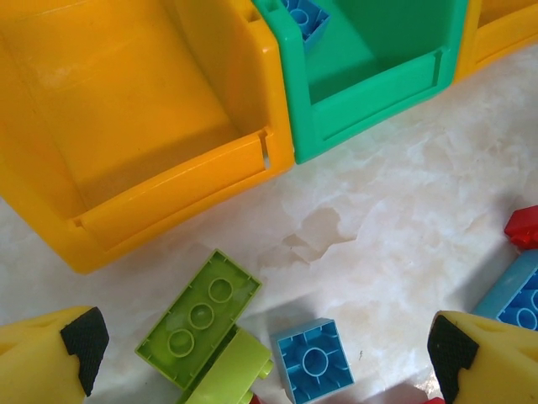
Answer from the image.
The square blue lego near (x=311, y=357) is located nine centimetres from the end effector's fingertips.
